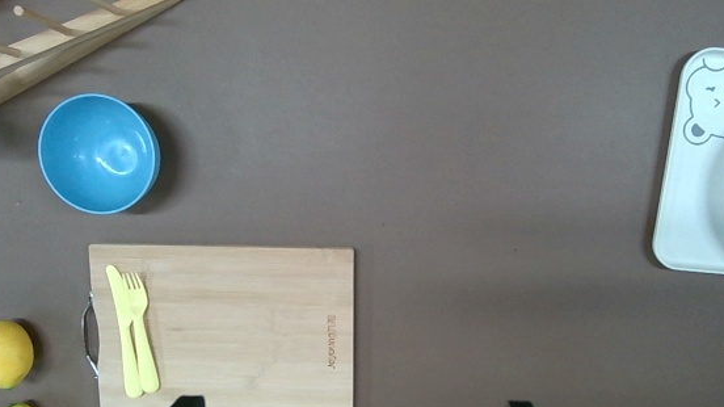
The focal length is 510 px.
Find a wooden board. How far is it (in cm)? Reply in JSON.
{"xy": [248, 323], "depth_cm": 63.7}
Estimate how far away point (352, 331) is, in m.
0.638
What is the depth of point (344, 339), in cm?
64.0
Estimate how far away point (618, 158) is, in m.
0.616
